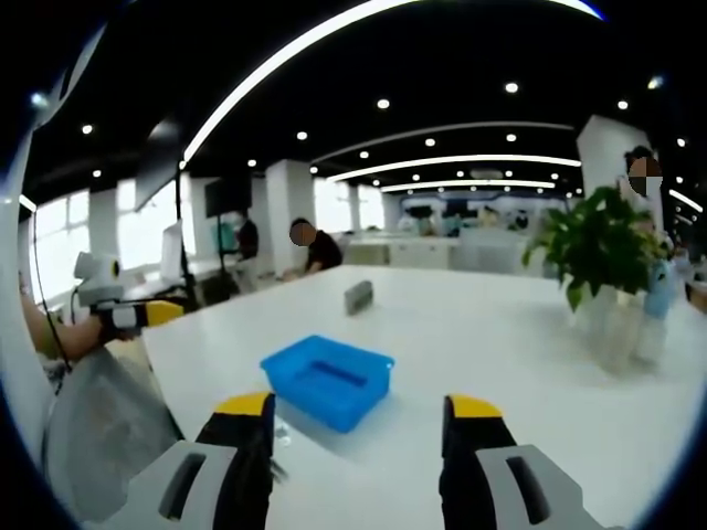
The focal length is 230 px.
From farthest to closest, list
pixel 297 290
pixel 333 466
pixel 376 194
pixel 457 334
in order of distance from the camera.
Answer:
1. pixel 376 194
2. pixel 297 290
3. pixel 457 334
4. pixel 333 466

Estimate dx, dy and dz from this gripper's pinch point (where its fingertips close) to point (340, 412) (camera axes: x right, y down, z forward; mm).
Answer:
(-21, 81, 104)

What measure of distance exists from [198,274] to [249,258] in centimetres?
70.7

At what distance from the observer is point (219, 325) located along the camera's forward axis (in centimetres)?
60.7

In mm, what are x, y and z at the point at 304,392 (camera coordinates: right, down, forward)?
(-64, 135, 262)

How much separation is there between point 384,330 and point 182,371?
462mm

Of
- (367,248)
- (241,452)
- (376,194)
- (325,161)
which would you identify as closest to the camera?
(241,452)

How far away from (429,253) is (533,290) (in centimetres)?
205.5

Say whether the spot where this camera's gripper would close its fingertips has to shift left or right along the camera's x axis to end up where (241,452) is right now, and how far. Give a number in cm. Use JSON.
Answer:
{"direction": "left", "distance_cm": 4.2}

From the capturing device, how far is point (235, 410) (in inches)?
3.10

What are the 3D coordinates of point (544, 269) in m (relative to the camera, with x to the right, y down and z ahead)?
(2.038, -0.142, 1.947)

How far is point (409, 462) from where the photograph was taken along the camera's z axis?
19.3 centimetres

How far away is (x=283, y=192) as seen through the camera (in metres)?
3.864

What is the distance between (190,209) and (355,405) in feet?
15.284

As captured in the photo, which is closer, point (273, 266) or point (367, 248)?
point (367, 248)

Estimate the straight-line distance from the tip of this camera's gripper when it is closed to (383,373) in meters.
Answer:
0.169

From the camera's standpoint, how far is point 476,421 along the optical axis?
7.1 centimetres

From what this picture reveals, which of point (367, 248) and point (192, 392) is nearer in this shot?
point (192, 392)

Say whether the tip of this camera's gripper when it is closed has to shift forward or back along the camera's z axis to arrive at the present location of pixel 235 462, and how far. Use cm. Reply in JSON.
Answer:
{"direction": "back", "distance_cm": 7.7}

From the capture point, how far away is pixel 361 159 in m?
4.838

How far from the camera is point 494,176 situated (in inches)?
165.25

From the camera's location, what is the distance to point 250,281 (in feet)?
7.969

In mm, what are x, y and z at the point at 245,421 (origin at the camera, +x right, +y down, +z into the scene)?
(-43, 54, 73)

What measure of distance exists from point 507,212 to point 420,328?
525.7 centimetres

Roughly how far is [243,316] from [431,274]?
809mm

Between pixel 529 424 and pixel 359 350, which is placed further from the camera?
pixel 359 350

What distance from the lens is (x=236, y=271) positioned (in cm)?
227.8
